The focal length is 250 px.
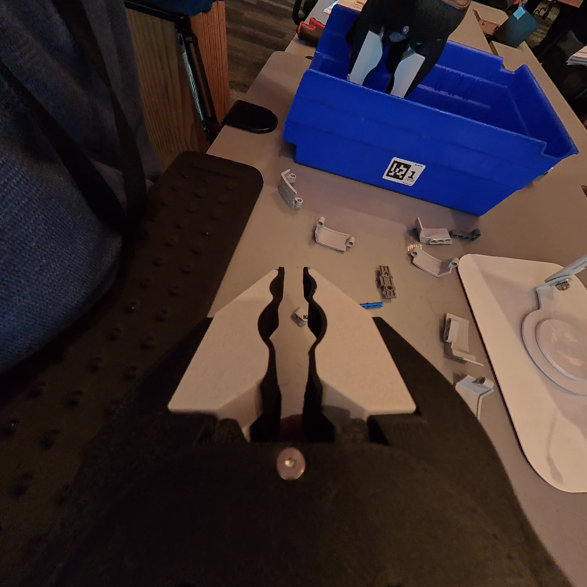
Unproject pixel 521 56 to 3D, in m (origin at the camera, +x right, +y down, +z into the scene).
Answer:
(0.768, -0.798, 0.828)

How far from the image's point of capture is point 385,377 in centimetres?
7.2

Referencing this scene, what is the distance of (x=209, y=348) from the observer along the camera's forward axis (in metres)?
0.080

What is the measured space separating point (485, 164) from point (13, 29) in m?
0.372

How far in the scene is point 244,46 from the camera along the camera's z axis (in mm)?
2221

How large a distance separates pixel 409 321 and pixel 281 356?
0.434ft

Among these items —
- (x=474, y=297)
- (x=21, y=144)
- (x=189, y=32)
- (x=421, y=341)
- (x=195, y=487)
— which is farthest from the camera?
(x=189, y=32)

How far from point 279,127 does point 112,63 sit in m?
0.230

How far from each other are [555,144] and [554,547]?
1.190 feet

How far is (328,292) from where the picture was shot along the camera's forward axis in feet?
0.359

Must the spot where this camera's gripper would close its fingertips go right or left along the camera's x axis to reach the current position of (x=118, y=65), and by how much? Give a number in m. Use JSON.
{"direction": "left", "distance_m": 0.129}

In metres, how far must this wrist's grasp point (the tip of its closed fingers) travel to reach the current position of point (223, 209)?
0.134

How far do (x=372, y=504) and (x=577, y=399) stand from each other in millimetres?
317

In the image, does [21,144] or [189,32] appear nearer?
[21,144]

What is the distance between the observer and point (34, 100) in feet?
0.391

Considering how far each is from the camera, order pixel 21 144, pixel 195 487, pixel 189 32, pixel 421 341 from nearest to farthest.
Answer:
pixel 195 487, pixel 21 144, pixel 421 341, pixel 189 32

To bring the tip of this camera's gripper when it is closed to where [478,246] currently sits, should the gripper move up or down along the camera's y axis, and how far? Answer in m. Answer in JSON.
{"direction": "up", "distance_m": 0.045}

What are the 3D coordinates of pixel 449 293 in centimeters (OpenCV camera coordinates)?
(16.9, 0.0, 26.7)

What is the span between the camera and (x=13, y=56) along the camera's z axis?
111mm

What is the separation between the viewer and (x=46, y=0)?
12.0cm

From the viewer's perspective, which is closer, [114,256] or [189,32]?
[114,256]

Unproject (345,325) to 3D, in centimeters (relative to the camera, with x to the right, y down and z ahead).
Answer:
(1.9, 1.2, 9.1)

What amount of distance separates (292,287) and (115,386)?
154 mm

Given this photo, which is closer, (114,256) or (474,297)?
(114,256)

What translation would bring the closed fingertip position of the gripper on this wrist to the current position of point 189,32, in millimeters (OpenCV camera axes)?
(-149, -357, 199)

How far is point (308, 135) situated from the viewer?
286 millimetres

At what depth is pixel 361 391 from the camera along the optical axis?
0.068 meters
